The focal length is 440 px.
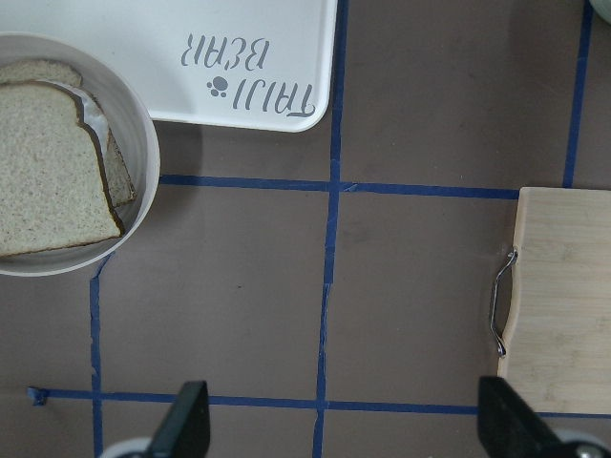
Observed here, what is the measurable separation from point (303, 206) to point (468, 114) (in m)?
0.187

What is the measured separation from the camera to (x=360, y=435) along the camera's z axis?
0.490m

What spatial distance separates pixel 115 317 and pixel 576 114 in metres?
0.511

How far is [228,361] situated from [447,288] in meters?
0.244

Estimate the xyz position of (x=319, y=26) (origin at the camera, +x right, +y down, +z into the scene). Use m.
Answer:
(0.011, -0.193, 0.422)

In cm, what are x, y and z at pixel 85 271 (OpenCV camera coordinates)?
(-22.8, 4.4, 45.6)

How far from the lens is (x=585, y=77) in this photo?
0.433m

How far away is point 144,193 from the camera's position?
39.6 cm

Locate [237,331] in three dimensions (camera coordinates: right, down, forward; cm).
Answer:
(-7.4, 10.9, 47.0)

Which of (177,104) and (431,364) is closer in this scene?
(177,104)

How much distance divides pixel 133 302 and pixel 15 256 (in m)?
0.119

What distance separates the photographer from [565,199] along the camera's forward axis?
438 millimetres

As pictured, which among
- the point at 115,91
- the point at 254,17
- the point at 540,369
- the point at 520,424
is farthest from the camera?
the point at 540,369

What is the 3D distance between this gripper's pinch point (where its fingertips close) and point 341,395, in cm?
34.6

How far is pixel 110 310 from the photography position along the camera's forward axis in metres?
0.463

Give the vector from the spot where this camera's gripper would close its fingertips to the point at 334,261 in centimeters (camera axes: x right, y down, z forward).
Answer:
(1.6, -2.4, 30.0)

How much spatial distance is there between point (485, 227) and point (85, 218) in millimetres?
372

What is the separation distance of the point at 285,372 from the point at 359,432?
10.7 centimetres

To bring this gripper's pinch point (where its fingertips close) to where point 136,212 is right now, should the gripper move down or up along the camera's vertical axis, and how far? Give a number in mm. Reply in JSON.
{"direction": "up", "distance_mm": 73}

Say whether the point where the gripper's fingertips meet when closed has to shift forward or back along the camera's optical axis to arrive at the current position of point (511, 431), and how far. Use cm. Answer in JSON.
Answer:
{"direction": "back", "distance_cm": 3.9}

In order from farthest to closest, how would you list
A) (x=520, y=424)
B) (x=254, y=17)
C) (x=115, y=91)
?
1. (x=254, y=17)
2. (x=115, y=91)
3. (x=520, y=424)

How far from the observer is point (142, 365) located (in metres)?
0.473

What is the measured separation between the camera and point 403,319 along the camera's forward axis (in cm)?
47.0

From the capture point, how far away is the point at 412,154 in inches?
17.47

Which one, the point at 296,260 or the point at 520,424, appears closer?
the point at 520,424

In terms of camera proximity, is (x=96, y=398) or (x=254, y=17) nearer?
(x=254, y=17)

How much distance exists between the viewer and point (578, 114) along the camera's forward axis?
1.438 feet
